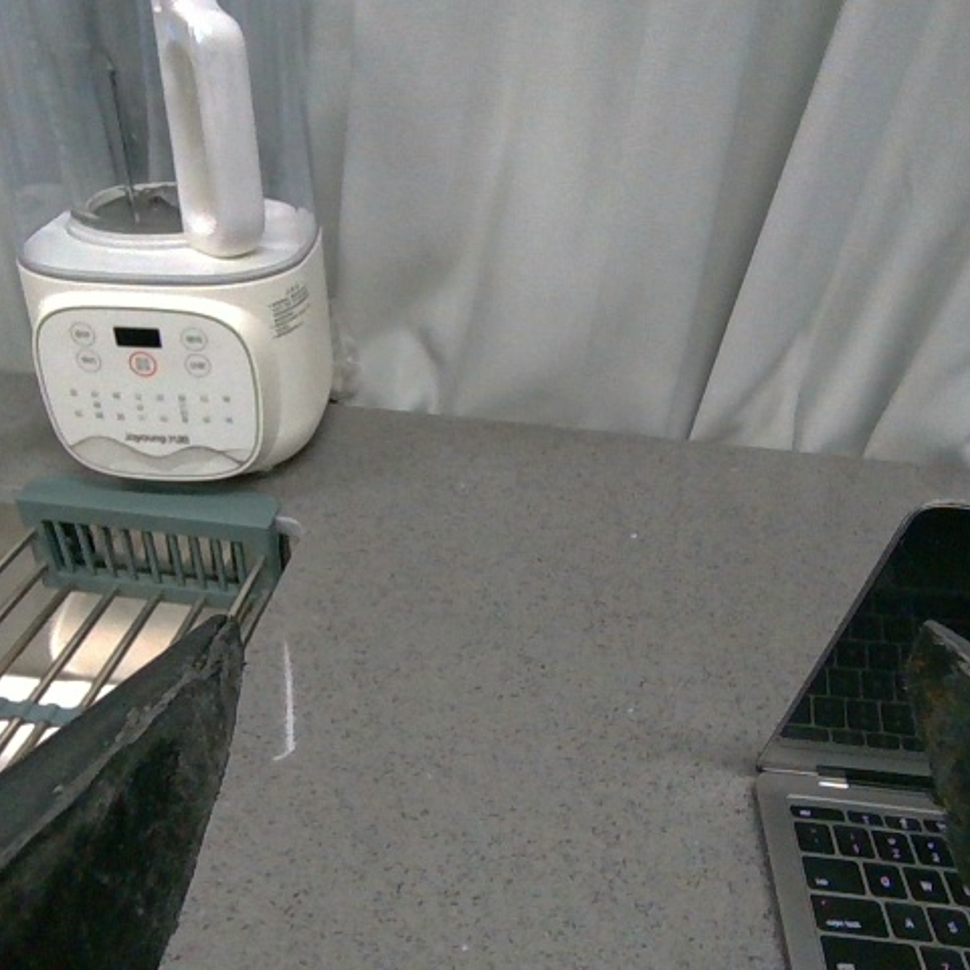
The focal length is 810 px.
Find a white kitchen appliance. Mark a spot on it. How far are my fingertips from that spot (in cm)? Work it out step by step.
Where the fingertips would meet: at (574, 642), depth ≈ 10.2 cm
White kitchen appliance: at (176, 294), depth ≈ 52.6 cm
Ahead = object depth - fingertip depth = 52.6 - 10.2 = 42.4 cm
Right of the fingertips ≈ -21.7 cm
Down from the fingertips ≈ -15.1 cm
Total distance = √(ahead² + right² + down²) = √(42.4² + (-21.7)² + (-15.1)²) = 50.0 cm
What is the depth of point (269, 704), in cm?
45.3
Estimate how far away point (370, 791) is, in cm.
41.0
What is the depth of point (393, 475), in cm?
65.6
